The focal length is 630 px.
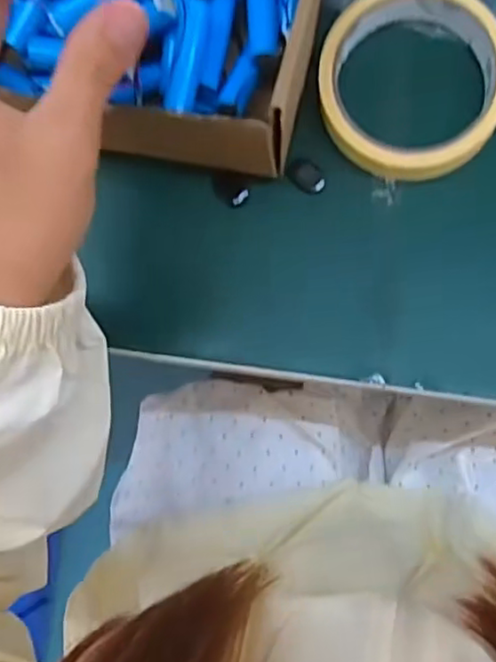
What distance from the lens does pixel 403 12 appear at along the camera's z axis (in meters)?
0.340

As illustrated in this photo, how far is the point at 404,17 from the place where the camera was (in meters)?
0.341

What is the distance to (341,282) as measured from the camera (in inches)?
13.33

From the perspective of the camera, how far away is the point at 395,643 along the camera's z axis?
0.793 ft

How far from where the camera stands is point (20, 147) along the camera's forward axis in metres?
0.213

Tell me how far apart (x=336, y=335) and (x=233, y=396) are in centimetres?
12.7

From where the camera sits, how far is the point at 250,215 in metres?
0.348

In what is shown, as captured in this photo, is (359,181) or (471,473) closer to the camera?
(359,181)

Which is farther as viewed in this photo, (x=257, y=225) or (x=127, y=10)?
(x=257, y=225)

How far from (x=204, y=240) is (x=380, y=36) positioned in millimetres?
141

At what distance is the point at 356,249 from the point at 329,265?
0.017 meters

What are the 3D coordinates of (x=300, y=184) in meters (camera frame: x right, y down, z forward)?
(0.028, -0.074, 0.336)

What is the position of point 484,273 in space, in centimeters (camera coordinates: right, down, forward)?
(12.4, -3.0, 32.8)

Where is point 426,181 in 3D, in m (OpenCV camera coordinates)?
(0.092, -0.076, 0.331)

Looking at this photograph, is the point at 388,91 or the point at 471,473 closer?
the point at 388,91

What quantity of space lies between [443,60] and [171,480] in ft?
1.062

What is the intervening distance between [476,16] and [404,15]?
0.036m

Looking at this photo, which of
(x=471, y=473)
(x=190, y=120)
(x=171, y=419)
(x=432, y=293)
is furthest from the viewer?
(x=171, y=419)

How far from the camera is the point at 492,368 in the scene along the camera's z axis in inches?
12.61

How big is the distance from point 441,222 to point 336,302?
0.068 meters

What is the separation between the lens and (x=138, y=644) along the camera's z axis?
0.214 meters

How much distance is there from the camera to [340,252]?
336 millimetres

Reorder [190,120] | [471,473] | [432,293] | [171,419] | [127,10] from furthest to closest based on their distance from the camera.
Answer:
[171,419] → [471,473] → [432,293] → [190,120] → [127,10]
